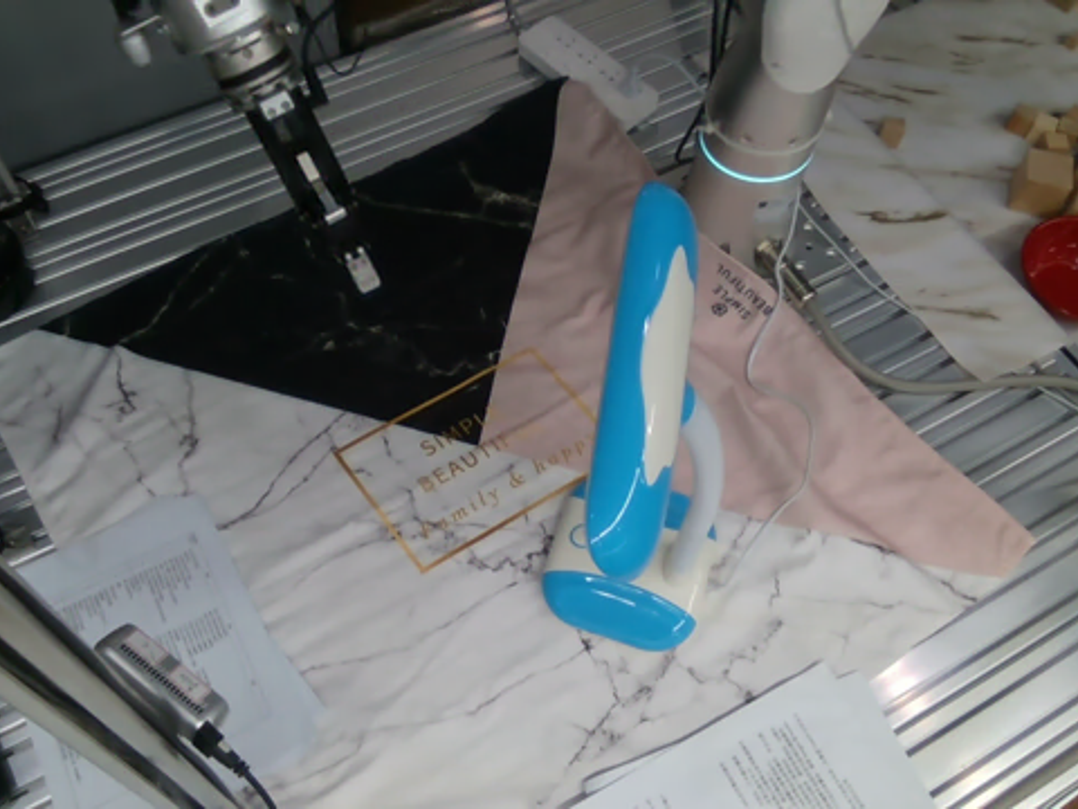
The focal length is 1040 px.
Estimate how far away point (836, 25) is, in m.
0.93
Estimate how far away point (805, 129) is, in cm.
105.1
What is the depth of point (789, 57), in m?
0.96
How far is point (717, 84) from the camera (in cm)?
105.8
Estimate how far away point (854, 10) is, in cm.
91.9
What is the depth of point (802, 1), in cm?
89.7
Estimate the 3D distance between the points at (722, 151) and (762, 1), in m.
0.20
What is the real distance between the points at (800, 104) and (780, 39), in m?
0.10
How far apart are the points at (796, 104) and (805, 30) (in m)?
0.10
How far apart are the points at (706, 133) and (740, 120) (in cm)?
6.6
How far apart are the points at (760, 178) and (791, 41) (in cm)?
18.9
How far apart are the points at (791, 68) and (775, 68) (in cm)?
1.4
